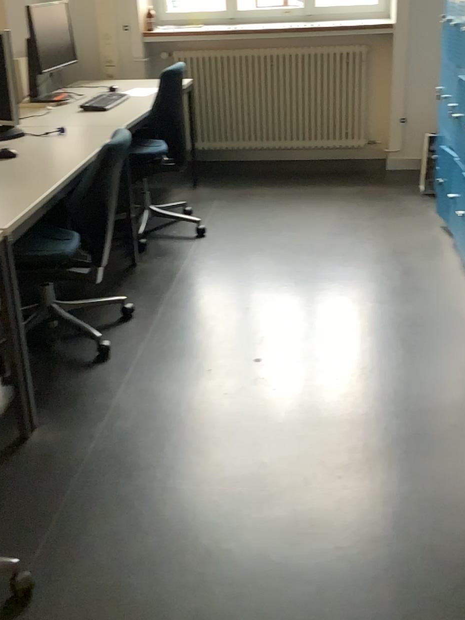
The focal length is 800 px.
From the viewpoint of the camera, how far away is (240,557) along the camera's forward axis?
2.14 metres

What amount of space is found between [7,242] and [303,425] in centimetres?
115

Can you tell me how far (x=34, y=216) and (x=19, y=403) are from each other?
0.65 meters

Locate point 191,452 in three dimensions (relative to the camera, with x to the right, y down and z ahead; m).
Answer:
(-0.13, 0.46, 2.59)

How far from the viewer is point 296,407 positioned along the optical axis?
111 inches

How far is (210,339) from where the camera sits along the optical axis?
3.32 meters

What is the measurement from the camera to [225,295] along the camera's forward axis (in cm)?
375

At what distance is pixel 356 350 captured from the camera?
125 inches

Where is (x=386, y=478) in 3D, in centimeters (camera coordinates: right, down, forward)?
(46, 50, 242)

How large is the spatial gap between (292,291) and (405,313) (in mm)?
550

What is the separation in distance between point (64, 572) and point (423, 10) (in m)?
4.03

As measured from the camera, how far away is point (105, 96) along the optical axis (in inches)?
178

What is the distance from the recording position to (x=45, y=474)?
251 centimetres

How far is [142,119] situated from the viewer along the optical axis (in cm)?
461

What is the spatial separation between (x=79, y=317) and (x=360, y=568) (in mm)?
1910

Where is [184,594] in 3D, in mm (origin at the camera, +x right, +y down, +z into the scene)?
(-120, 706, 2022)

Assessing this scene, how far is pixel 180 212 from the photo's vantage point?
478 cm
